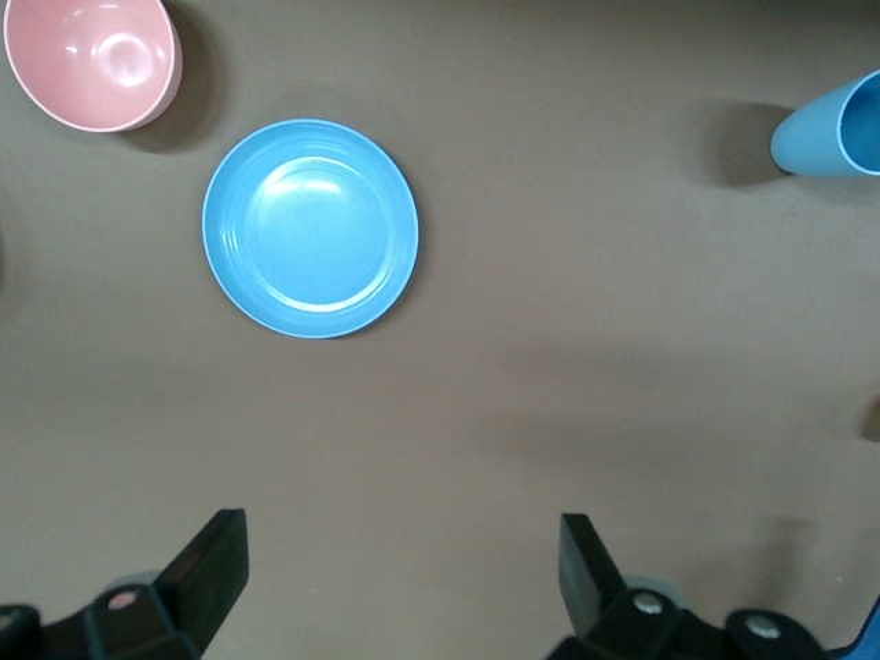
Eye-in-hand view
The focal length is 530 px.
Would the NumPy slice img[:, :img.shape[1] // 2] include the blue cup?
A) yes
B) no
B
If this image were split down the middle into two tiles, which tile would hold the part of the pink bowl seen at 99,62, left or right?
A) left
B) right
A
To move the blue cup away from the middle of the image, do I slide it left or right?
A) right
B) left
A
